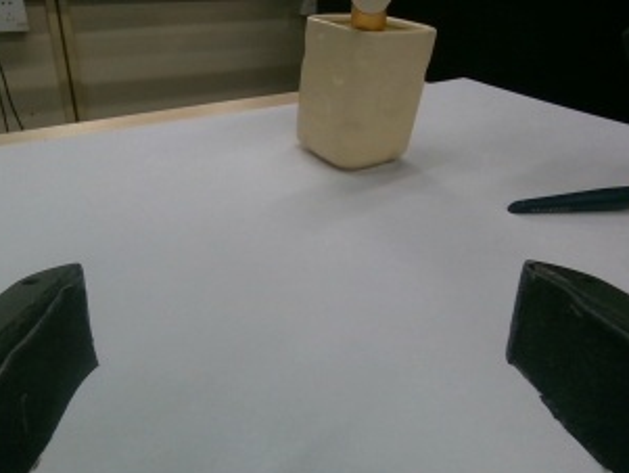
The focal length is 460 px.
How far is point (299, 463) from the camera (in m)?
0.168
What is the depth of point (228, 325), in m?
0.225
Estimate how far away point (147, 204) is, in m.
0.320
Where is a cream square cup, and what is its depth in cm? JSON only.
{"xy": [364, 68], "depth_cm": 32.8}
